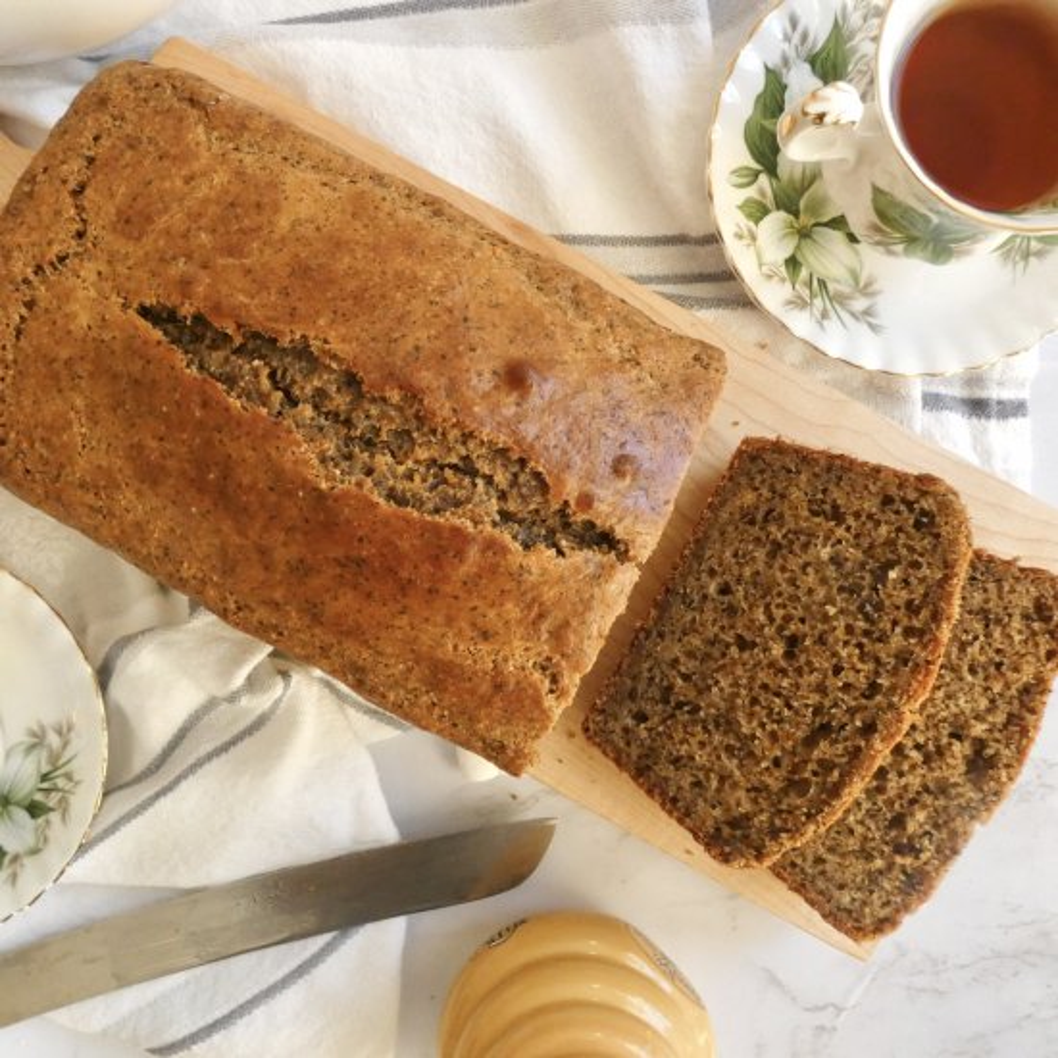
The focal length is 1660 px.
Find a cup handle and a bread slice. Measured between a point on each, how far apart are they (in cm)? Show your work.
Cup handle: at (822, 125), depth ≈ 44.1 cm
Bread slice: at (785, 647), depth ≈ 46.5 cm
Gap in the image plane ≈ 14.0 cm
Depth gap = 46.5 - 44.1 = 2.4 cm
Distance = √(gap in the image plane² + depth gap²) = √(14.0² + 2.4²) = 14.2 cm
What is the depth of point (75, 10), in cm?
42.2
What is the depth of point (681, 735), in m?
0.472
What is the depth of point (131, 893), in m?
0.502
